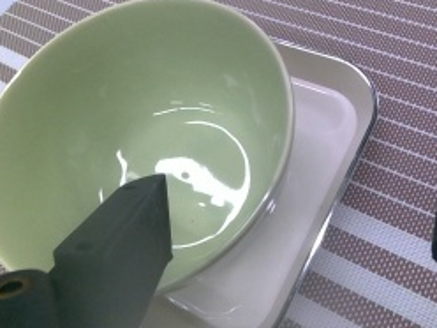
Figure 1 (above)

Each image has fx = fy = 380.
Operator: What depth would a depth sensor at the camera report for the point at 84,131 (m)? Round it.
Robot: ~0.19 meters.
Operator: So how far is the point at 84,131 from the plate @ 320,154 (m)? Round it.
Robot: ~0.11 meters.
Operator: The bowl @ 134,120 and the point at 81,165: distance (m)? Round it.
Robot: ~0.03 meters.
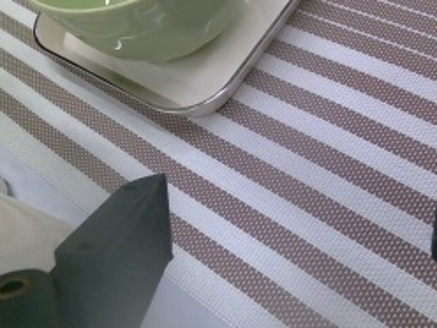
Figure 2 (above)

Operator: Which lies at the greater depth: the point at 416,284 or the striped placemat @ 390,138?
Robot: The striped placemat @ 390,138.
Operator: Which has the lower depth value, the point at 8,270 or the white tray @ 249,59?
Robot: The point at 8,270.
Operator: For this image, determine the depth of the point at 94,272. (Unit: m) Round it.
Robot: ~0.07 meters.
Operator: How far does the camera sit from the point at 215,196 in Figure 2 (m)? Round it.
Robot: ~0.19 meters.
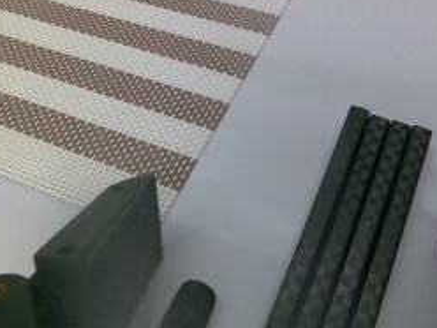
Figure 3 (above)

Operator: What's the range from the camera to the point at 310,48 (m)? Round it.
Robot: ~0.14 meters.
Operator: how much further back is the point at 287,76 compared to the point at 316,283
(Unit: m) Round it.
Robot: ~0.04 meters.
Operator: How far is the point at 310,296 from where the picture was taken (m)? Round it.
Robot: ~0.09 meters.
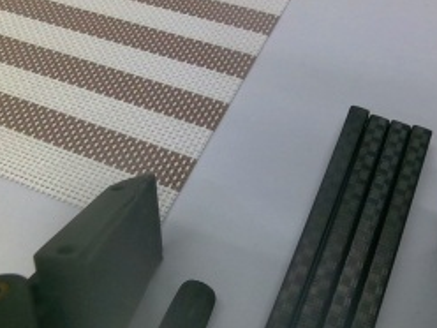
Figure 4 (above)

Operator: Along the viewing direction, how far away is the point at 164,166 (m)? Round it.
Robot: ~0.12 meters.
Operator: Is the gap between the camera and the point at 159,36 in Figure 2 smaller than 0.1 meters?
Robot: No.
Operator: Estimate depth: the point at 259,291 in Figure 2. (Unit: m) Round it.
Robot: ~0.16 meters.
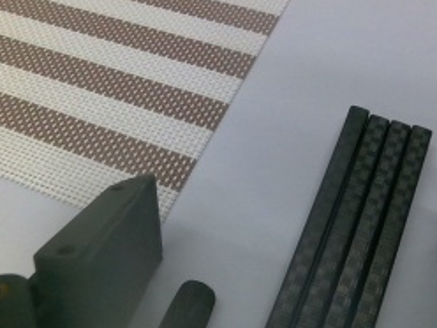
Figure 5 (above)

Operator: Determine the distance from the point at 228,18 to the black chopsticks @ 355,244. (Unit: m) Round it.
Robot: ~0.10 meters.
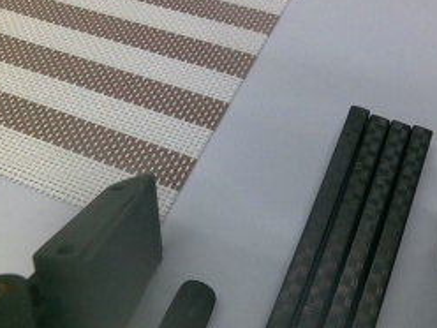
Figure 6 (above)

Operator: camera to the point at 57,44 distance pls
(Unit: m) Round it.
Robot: ~0.15 meters.
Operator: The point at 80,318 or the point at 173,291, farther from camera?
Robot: The point at 173,291.
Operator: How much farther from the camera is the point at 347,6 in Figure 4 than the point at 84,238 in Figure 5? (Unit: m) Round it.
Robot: 0.08 meters.
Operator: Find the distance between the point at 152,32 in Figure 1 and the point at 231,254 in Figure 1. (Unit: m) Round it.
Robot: ~0.11 meters.
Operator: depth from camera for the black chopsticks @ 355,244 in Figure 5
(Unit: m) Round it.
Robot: ~0.09 meters.
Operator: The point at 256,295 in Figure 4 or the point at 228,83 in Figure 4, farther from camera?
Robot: The point at 228,83 in Figure 4.
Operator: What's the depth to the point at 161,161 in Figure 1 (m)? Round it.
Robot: ~0.21 meters.
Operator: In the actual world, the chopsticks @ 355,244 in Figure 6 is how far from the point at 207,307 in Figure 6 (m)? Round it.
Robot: ~0.04 meters.
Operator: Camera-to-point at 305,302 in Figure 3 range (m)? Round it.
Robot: ~0.09 meters.
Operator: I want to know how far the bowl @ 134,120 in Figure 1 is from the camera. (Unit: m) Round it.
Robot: ~0.20 meters.
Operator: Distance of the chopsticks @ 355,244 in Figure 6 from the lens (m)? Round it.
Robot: ~0.09 meters.
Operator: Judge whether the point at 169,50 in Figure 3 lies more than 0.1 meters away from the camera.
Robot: Yes.
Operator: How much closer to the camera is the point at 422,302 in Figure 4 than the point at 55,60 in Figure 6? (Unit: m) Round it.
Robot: 0.06 meters.
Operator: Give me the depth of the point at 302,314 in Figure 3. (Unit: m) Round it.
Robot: ~0.09 meters.
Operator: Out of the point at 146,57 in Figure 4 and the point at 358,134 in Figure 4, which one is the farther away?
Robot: The point at 146,57 in Figure 4.
